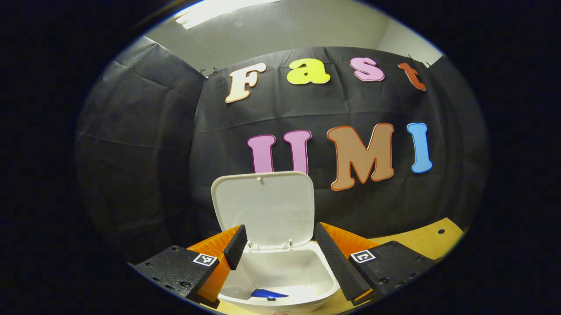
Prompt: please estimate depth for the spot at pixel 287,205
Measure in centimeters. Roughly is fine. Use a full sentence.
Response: The spot at pixel 287,205 has a depth from the camera of 23 centimeters.

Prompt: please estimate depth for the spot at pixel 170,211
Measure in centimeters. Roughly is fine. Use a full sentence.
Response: The spot at pixel 170,211 has a depth from the camera of 49 centimeters.

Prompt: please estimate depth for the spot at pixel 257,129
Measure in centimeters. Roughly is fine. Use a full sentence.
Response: The spot at pixel 257,129 has a depth from the camera of 66 centimeters.

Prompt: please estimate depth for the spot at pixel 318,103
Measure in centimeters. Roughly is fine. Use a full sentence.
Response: The spot at pixel 318,103 has a depth from the camera of 58 centimeters.

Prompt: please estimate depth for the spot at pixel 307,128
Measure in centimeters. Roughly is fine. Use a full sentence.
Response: The spot at pixel 307,128 has a depth from the camera of 58 centimeters.

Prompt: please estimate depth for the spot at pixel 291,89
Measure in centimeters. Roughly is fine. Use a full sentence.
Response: The spot at pixel 291,89 has a depth from the camera of 62 centimeters.

